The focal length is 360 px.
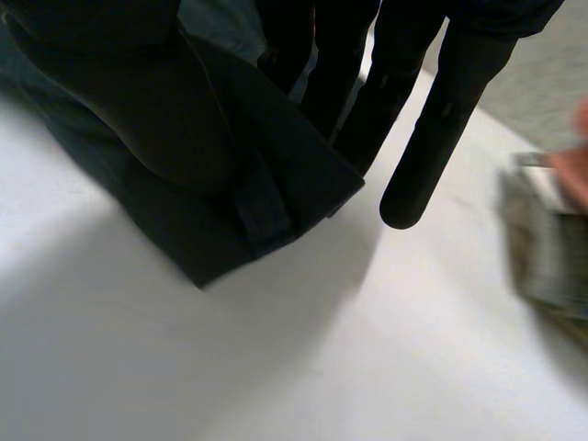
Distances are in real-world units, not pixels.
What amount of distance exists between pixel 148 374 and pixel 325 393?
0.05 m

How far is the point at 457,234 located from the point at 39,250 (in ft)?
0.70

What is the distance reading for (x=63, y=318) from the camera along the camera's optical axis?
0.308 feet

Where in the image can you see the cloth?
[266, 183]

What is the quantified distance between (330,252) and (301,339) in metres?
0.05

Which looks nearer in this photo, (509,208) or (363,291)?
(363,291)

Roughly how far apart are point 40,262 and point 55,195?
0.084ft

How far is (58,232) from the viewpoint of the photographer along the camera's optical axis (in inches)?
4.30

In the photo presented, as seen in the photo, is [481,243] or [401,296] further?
[481,243]

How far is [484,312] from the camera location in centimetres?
18.2

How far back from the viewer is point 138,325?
10.1 centimetres

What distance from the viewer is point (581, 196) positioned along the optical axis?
210mm

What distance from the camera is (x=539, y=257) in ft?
0.65

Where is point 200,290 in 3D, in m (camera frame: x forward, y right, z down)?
(0.118, -0.029, 0.024)

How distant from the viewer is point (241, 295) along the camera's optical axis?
123 millimetres

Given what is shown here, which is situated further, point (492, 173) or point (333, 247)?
point (492, 173)

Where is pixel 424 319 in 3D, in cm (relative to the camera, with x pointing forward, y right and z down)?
(15.8, 5.9, 4.4)

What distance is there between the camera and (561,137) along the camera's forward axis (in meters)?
0.55
